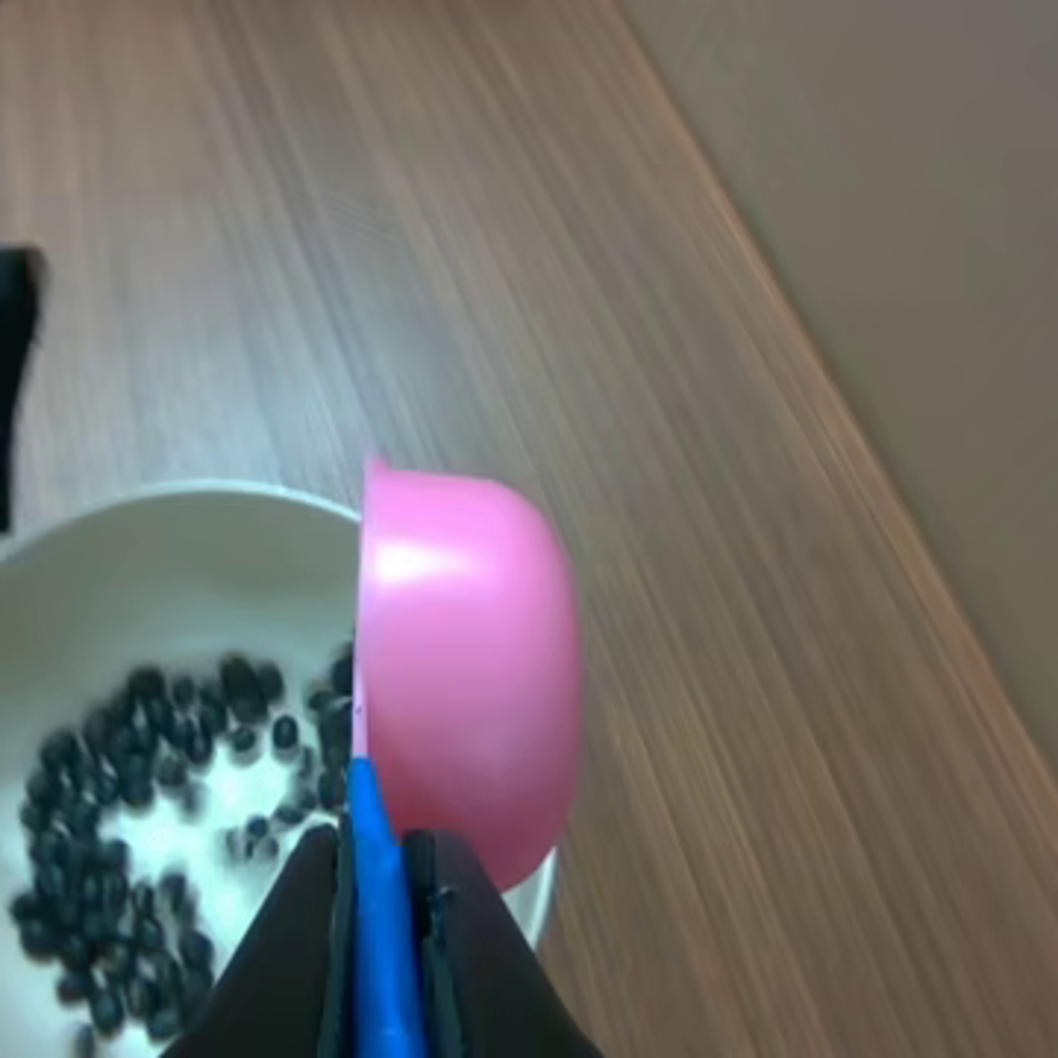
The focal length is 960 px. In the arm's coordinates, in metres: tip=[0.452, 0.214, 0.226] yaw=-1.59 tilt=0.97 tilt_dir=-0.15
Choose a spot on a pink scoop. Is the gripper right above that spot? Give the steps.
Pink scoop: at (468, 662)
Where the gripper would land: (388, 877)
Gap right in the image ≈ 0.014 m
Gap up in the image ≈ 0.031 m
Image right, in the arm's axes = (cos(yaw), sin(yaw)) = (cos(-1.59), sin(-1.59)) = (-0.019, -1.000)
Image up, in the arm's axes = (-sin(yaw), cos(yaw)) = (1.000, -0.019)
Move = gap right × image right + gap up × image up = 0.014 × (-0.019, -1.000) + 0.031 × (1.000, -0.019) = (0.031, -0.015) m
Target = tip + move = (0.452, 0.214) + (0.031, -0.015) = (0.483, 0.199) m
Distance to move = √(0.031² + (-0.015)²) = 0.034 m
Lined up (within 0.02 m)? 0.034 ≥ 0.02, so no
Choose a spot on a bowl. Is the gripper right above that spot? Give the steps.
Bowl: at (201, 571)
Where the gripper would land: (388, 877)
Gap right in the image ≈ -0.028 m
Gap up in the image ≈ 0.115 m
Image right, in the arm's axes = (cos(yaw), sin(yaw)) = (cos(-1.59), sin(-1.59)) = (-0.019, -1.000)
Image up, in the arm's axes = (-sin(yaw), cos(yaw)) = (1.000, -0.019)
Move = gap right × image right + gap up × image up = -0.028 × (-0.019, -1.000) + 0.115 × (1.000, -0.019) = (0.116, 0.026) m
Target = tip + move = (0.452, 0.214) + (0.116, 0.026) = (0.568, 0.240) m
Distance to move = √(0.116² + 0.026²) = 0.119 m
Lined up (within 0.02 m)? 0.119 ≥ 0.02, so no
